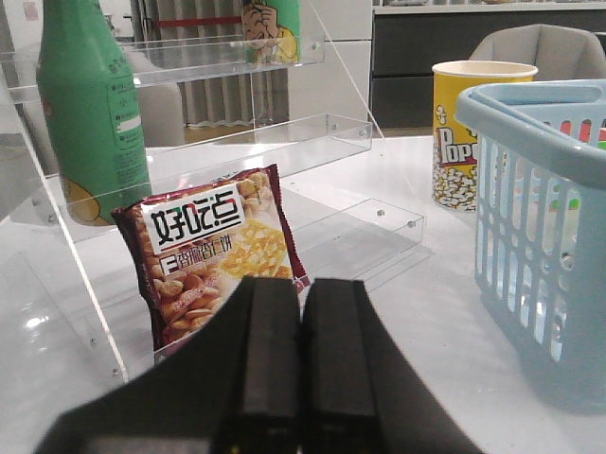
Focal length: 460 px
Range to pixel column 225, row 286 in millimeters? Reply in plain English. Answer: The range from the camera to pixel column 225, row 286 is 370 mm.
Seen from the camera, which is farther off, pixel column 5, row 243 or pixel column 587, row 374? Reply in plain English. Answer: Comparing pixel column 587, row 374 and pixel column 5, row 243, the more distant object is pixel column 5, row 243.
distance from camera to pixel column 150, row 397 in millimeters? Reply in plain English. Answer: Pixel column 150, row 397 has a depth from the camera of 67 mm.
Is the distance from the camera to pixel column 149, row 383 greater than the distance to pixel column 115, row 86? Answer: no
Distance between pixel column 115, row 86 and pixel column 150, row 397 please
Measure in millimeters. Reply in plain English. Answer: The Euclidean distance from pixel column 115, row 86 to pixel column 150, row 397 measures 309 mm.
